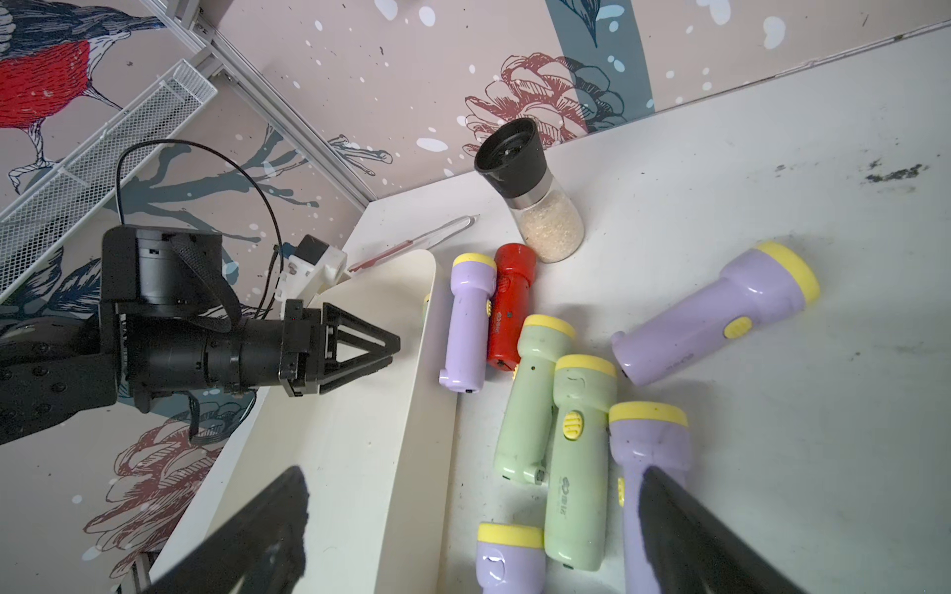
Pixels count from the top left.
1. From the fingertips, how far forward (along the gripper axis) is the red flashlight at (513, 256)? (in inches)
10.4
2. How far laterally do the gripper fingers have to travel to be aligned with the green torch at (586, 376)? (in inches)
right 3.1
3. how far ahead of the gripper tips is the green torch at (586, 376) along its axis
(in inches)
4.9
4. Relative to where the hand is now, is the red flashlight left or right?
right
